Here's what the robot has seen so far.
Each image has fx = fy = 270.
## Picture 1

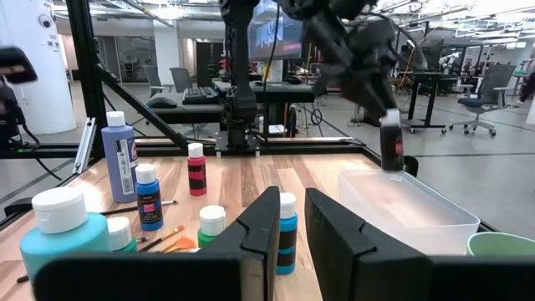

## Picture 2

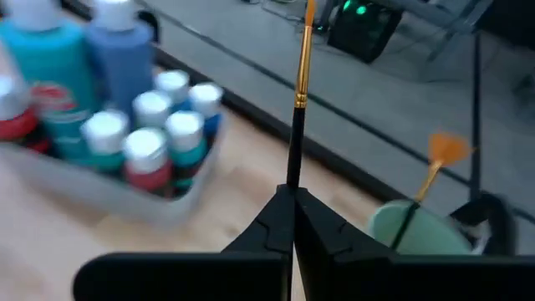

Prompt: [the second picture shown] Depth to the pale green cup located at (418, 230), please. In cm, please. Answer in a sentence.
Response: I'd estimate 21.0 centimeters.

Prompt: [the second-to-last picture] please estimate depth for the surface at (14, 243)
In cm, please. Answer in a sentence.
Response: I'd estimate 37.2 centimeters.

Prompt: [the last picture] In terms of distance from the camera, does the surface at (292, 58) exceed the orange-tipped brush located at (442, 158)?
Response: yes

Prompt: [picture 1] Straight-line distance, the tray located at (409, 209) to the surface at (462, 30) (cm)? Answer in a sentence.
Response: I get 587.2 centimeters.

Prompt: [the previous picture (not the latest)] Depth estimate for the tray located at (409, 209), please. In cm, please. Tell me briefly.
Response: Close to 48.4 centimeters.

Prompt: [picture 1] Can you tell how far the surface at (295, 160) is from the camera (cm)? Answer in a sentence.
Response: That's 74.2 centimeters.

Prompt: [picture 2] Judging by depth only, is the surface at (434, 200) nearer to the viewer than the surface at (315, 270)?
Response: no

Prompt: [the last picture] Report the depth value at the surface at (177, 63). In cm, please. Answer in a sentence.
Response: Its depth is about 41.8 centimeters.

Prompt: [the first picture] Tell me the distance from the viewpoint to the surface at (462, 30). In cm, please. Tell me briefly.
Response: Estimated at 481.6 centimeters.

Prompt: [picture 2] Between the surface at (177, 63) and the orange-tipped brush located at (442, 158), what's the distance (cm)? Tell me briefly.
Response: Close to 37.3 centimeters.

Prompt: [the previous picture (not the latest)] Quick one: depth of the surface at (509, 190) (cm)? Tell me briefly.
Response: 257.6 centimeters, roughly.

